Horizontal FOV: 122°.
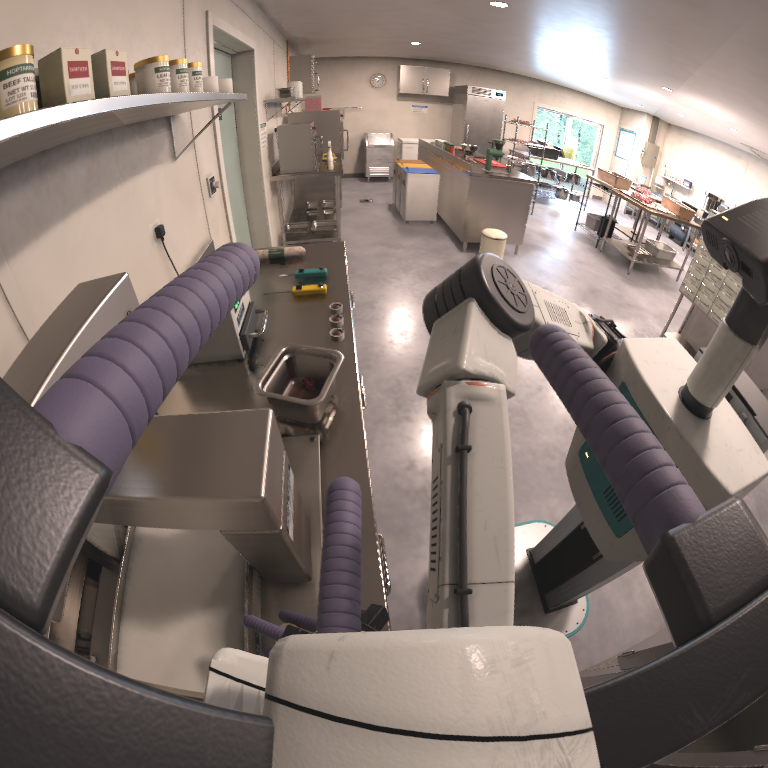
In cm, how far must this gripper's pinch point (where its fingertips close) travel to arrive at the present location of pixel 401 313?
264.6

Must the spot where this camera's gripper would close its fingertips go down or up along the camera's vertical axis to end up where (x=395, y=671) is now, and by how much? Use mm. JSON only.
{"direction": "down", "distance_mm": 35}

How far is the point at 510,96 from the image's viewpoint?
5238mm

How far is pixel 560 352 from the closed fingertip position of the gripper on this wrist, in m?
0.068

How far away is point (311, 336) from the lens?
1.019 m

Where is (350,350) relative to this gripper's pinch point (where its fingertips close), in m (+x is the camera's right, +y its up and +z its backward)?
(-0.089, 0.087, -0.835)

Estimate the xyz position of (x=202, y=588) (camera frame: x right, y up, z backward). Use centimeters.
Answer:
(-28.3, -31.9, -45.1)

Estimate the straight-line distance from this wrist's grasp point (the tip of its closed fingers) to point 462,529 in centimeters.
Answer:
15.9

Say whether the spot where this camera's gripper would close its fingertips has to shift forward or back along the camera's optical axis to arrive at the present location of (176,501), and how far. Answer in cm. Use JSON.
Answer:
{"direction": "forward", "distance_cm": 16.7}

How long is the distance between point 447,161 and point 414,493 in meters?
3.662

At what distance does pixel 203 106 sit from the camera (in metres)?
0.831

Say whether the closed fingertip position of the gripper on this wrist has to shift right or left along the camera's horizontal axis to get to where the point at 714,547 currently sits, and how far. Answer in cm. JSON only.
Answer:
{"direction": "right", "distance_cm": 6.7}

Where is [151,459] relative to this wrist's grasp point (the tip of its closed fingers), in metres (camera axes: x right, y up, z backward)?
(-0.255, -0.088, -0.195)

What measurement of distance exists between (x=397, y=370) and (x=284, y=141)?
2.253 meters

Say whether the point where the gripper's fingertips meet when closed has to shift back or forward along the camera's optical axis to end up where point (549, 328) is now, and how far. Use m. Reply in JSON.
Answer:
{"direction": "back", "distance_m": 0.020}

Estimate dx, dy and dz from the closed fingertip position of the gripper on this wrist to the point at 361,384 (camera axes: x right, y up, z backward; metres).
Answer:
(-0.066, -0.006, -0.950)

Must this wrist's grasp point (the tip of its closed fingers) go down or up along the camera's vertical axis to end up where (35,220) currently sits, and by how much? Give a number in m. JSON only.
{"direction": "up", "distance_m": 0.308}

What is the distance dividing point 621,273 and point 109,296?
190.49 inches

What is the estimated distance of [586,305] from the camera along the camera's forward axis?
2.990m

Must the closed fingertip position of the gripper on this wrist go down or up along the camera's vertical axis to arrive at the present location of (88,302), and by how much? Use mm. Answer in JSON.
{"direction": "up", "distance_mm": 97}
